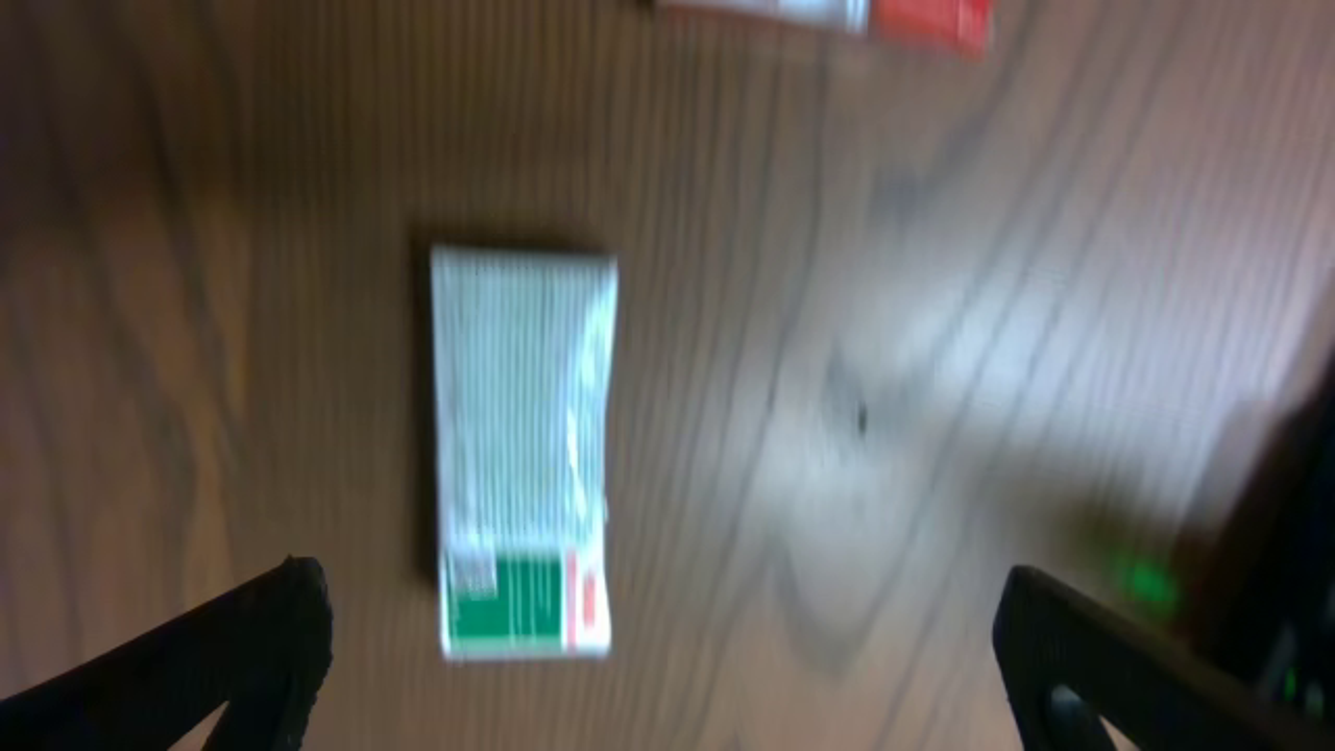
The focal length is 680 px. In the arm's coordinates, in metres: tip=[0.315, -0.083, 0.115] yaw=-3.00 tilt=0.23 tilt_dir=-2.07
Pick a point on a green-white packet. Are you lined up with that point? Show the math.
Green-white packet: at (522, 451)
Spot straight below the gripper: (612, 410)
Error right in the picture ≈ -0.026 m
Error up in the picture ≈ -0.010 m
Picture right, in the arm's axes = (cos(yaw), sin(yaw)) = (cos(-3.00), sin(-3.00)) = (-0.990, -0.141)
Picture up, in the arm's axes = (-sin(yaw), cos(yaw)) = (0.141, -0.990)
Move = error right × picture right + error up × picture up = -0.026 × (-0.990, -0.141) + (-0.010) × (0.141, -0.990) = (0.024, 0.014) m
Goal = tip + move = (0.315, -0.083) + (0.024, 0.014) = (0.339, -0.069) m
Distance to move = √(0.024² + 0.014²) = 0.028 m
Lined up (within 0.02 m)? 0.028 ≥ 0.02, so no
